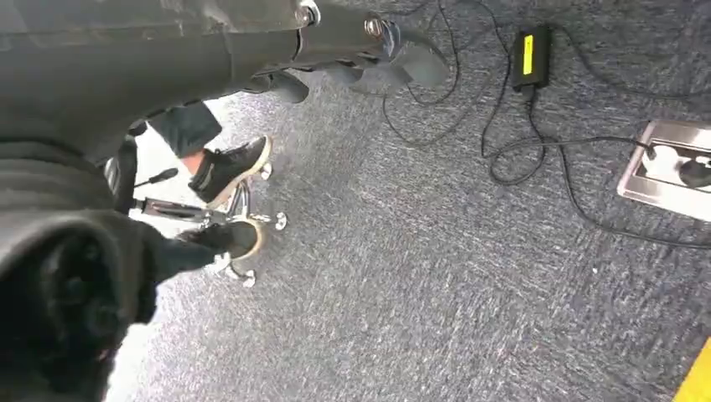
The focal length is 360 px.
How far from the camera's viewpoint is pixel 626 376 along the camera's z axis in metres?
0.46

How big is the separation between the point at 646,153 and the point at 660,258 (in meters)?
0.15

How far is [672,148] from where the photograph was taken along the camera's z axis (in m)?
0.48

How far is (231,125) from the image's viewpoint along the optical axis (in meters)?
1.46

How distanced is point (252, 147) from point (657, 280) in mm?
931

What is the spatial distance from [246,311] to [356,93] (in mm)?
722

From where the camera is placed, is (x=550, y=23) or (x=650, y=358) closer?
(x=650, y=358)

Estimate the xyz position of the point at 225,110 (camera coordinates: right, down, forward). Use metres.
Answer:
(-0.583, -0.392, 1.541)

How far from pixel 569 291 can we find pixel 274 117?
1.02 m

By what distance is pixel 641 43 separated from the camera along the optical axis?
53.9cm

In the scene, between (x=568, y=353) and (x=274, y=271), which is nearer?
(x=568, y=353)

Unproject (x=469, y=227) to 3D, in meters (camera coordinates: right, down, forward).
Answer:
(0.199, 0.047, 0.660)

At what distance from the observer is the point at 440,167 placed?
0.73 metres

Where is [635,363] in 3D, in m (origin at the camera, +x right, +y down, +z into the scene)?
(0.354, 0.209, 0.458)

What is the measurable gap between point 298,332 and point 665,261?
29.98 inches

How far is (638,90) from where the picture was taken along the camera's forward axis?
1.730ft

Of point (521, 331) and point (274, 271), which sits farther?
point (274, 271)

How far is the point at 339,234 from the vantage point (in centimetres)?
89.2

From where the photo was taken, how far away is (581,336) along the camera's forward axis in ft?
1.66

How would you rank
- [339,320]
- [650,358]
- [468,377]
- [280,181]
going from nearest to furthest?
1. [650,358]
2. [468,377]
3. [339,320]
4. [280,181]

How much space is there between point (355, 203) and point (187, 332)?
89.8cm

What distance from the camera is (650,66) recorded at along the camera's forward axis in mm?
524

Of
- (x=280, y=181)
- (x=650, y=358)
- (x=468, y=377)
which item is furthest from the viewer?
(x=280, y=181)
